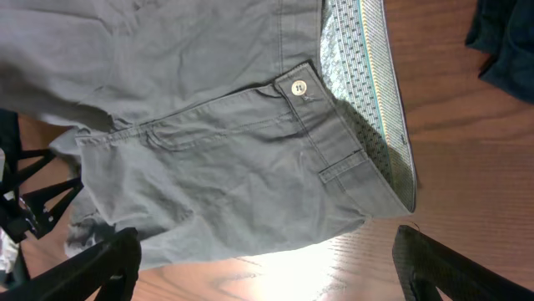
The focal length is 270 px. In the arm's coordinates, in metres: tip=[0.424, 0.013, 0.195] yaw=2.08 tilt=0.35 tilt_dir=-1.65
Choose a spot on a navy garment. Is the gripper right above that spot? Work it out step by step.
Navy garment: at (501, 33)
Going straight down, the gripper lands at: (321, 141)
Offset right in the picture: about 0.133 m
Offset up in the picture: about 0.096 m
Picture right, in the arm's axes = (cos(yaw), sin(yaw)) = (cos(2.08), sin(2.08)) = (-0.487, 0.873)
Picture up, in the arm's axes = (-sin(yaw), cos(yaw)) = (-0.873, -0.487)
Move = offset right * picture right + offset up * picture up = 0.133 * (-0.487, 0.873) + 0.096 * (-0.873, -0.487) = (-0.149, 0.069) m
Goal = tip + move = (0.424, 0.013) + (-0.149, 0.069) = (0.275, 0.082) m
Distance to move = sqrt((-0.149)^2 + 0.069^2) = 0.164 m
Lined up (within 0.02 m)? 0.164 >= 0.02, so no
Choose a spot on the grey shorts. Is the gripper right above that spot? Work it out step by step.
Grey shorts: at (244, 176)
Going straight down, the gripper lands at: (321, 141)
Offset right in the picture: about -0.087 m
Offset up in the picture: about -0.050 m
Picture right, in the arm's axes = (cos(yaw), sin(yaw)) = (cos(2.08), sin(2.08)) = (-0.487, 0.873)
Picture up, in the arm's axes = (-sin(yaw), cos(yaw)) = (-0.873, -0.487)
Move = offset right * picture right + offset up * picture up = -0.087 * (-0.487, 0.873) + (-0.050) * (-0.873, -0.487) = (0.086, -0.052) m
Goal = tip + move = (0.424, 0.013) + (0.086, -0.052) = (0.510, -0.039) m
Distance to move = sqrt(0.086^2 + (-0.052)^2) = 0.100 m
Lined up (within 0.02 m)? 0.100 >= 0.02, so no
